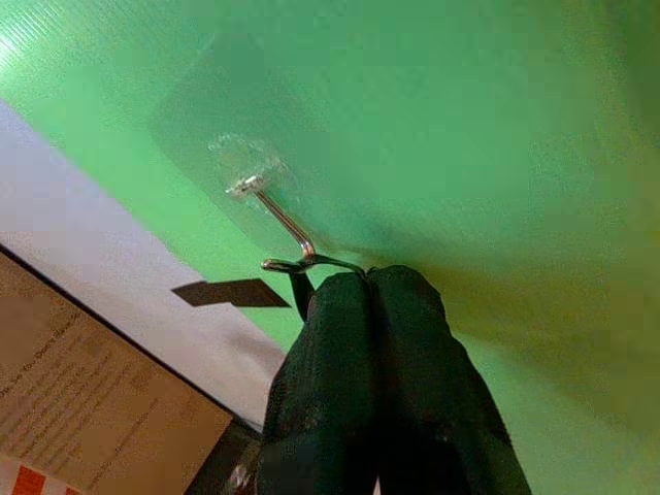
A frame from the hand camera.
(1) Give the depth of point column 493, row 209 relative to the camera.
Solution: 2.9 inches
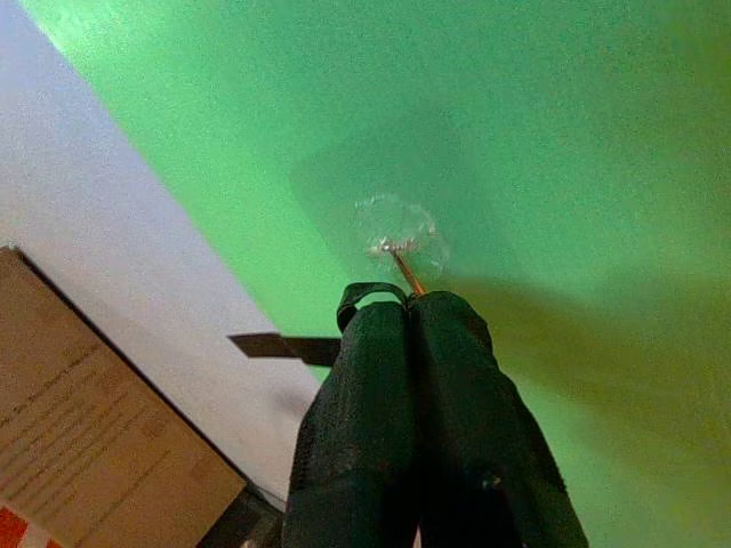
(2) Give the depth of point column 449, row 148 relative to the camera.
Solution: 3.3 inches
